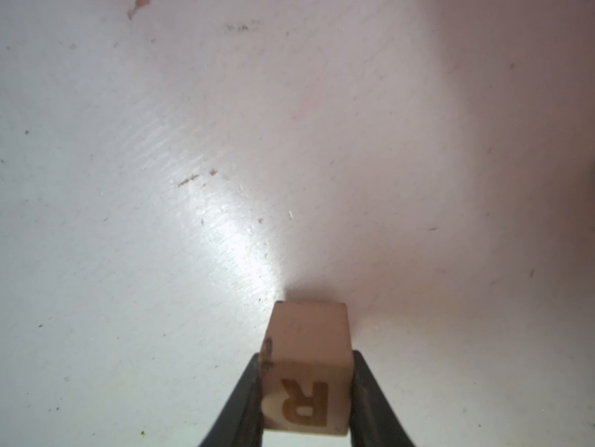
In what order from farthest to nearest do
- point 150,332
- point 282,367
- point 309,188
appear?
point 150,332, point 309,188, point 282,367

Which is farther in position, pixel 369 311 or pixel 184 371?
pixel 184 371

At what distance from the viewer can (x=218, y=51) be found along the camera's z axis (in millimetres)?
89

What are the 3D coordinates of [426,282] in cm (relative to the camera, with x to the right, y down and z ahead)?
(5.4, 2.3, 10.2)

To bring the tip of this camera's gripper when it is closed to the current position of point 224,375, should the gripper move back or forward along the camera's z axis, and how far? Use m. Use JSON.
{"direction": "forward", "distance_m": 0.034}

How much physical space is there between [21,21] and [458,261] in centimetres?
18.4

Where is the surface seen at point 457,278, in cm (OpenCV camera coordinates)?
(6.6, 2.1, 10.0)

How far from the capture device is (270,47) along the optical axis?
86 mm

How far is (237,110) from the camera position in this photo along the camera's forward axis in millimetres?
93

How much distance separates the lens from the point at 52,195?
112 mm

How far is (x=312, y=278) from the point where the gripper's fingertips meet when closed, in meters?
0.031

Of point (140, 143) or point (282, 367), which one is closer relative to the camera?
point (282, 367)

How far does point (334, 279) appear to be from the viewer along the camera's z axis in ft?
0.352

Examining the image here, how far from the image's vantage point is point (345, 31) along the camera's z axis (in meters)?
0.082

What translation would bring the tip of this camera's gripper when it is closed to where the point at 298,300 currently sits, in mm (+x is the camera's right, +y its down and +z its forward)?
(-5, -20, 13)

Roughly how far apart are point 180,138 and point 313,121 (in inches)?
2.02

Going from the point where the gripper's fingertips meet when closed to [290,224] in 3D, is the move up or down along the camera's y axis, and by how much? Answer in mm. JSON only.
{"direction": "up", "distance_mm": 50}

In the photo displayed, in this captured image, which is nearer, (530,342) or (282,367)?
(282,367)

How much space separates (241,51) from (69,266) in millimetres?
118

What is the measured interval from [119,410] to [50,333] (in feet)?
0.175

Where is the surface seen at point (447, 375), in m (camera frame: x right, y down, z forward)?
(0.070, 0.066, 0.113)

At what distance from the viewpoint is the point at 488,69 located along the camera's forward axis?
0.080 m

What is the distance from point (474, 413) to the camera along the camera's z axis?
0.383ft

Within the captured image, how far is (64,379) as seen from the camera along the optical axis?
0.468 ft

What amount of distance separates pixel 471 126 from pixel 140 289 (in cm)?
15.1

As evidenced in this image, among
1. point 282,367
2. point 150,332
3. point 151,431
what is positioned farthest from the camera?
point 151,431

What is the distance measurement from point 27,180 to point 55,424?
0.137 m
